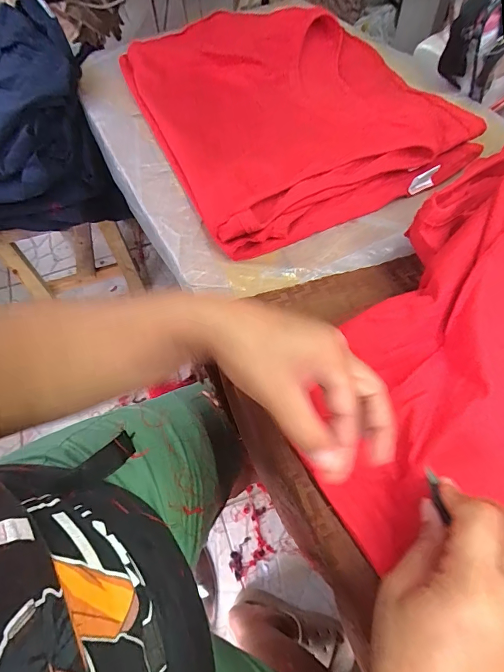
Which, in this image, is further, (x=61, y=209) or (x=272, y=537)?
(x=272, y=537)

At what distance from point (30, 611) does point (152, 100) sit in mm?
590

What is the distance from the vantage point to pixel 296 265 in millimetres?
389

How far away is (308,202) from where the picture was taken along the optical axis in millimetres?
427

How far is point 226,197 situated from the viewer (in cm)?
41.4

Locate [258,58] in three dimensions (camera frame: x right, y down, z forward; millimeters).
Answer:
(11, -433, 569)

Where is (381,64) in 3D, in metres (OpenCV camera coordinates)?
(0.192, -0.402, 0.540)

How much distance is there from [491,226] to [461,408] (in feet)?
0.44

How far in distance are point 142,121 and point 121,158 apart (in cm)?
9.9

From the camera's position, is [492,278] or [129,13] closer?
[492,278]

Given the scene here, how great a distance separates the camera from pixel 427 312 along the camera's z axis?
0.964ft

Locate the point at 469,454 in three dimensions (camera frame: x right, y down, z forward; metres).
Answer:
(0.153, 0.083, 0.266)

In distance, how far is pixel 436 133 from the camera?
435mm

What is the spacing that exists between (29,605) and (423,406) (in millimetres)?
263

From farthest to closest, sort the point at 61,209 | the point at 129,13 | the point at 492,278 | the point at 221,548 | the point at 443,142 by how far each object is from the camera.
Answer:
the point at 129,13
the point at 221,548
the point at 61,209
the point at 443,142
the point at 492,278

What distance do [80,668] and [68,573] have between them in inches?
2.03

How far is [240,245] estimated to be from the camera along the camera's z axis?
1.263 feet

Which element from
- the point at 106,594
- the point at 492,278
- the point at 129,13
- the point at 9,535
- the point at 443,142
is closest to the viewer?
the point at 9,535

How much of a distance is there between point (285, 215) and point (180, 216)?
12.2cm

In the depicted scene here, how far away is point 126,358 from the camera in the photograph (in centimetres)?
23.7

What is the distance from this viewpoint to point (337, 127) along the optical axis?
478 mm

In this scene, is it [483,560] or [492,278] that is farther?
[492,278]

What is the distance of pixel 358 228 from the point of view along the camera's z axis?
16.52 inches
